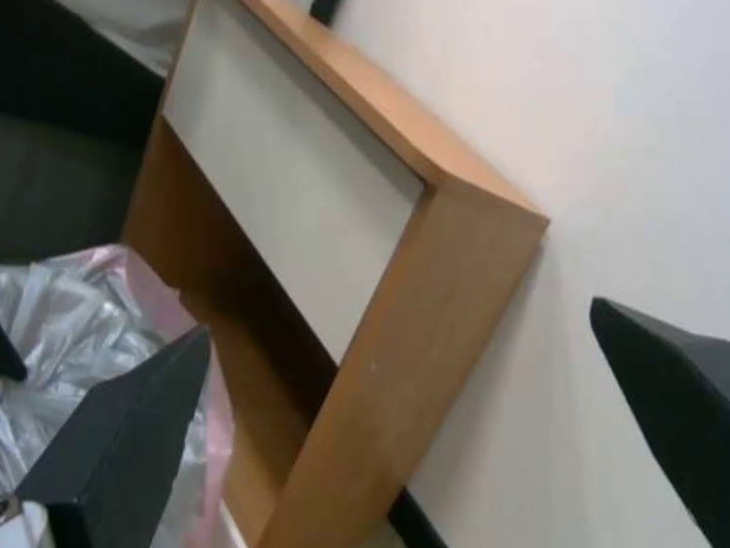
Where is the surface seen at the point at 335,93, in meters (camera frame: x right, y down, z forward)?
(-0.028, -0.124, 0.433)

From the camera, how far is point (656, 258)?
1.900 feet

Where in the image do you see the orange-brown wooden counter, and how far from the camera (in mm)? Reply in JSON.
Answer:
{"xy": [442, 248], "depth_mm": 436}

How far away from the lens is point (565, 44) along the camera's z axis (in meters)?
0.646

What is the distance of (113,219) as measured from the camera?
69.9cm

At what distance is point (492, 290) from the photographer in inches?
23.64

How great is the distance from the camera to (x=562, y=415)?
64.3 centimetres

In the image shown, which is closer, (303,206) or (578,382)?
(303,206)

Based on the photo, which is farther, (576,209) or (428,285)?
(576,209)

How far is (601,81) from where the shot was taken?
2.029 ft

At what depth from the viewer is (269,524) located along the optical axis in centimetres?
49.3

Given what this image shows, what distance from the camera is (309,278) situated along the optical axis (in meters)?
0.465

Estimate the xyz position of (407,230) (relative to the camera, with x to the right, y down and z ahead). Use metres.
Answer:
(0.036, -0.027, 0.397)

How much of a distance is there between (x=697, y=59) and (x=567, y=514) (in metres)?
0.462

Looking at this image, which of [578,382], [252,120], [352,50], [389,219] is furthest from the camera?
[352,50]

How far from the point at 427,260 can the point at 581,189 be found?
0.316m

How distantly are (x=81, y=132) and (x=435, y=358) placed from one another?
1.664 feet

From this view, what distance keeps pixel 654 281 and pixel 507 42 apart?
12.71 inches
